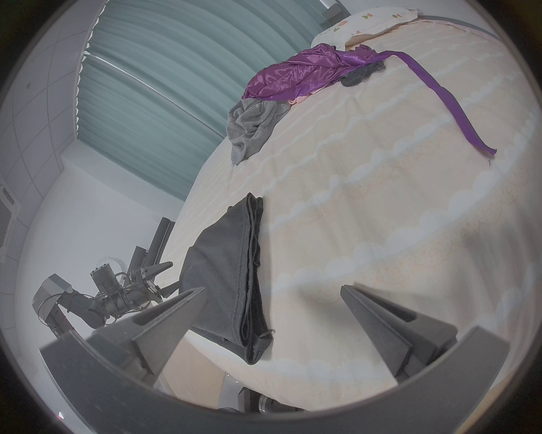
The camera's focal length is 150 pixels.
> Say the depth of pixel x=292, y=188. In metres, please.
0.191m
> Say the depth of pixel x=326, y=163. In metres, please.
0.164m
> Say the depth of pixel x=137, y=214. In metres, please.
1.886m
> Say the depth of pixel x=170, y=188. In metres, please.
2.222m
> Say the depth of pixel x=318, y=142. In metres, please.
0.193m
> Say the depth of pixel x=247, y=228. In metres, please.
0.183m
